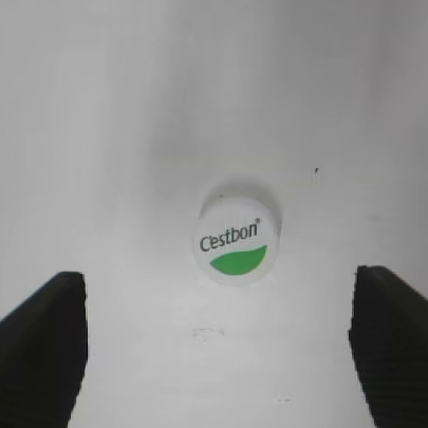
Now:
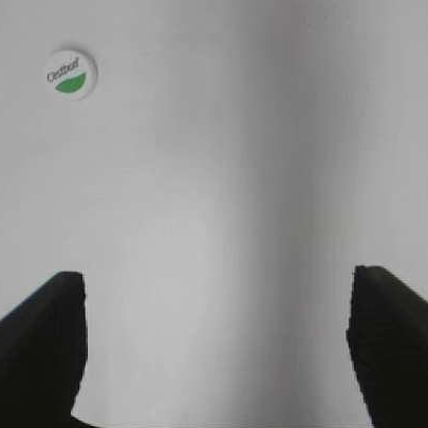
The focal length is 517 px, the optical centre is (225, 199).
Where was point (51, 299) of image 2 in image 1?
on the gripper
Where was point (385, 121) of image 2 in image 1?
out of view
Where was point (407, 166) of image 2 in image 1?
out of view
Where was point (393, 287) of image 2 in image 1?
on the gripper
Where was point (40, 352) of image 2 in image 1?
on the gripper
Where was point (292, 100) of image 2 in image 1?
out of view
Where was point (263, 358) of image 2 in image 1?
out of view
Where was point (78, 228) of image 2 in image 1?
out of view
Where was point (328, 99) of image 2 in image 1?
out of view
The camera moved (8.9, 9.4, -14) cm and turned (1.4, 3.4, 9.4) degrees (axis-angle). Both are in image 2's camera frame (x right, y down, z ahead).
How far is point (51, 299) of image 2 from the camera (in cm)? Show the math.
Same point in image 1: it moves with the camera, so can't triangulate
Depth ≈ 10.1 cm
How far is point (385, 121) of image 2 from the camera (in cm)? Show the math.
Same point in image 1: out of view, so can't triangulate
Depth ≈ 32.9 cm
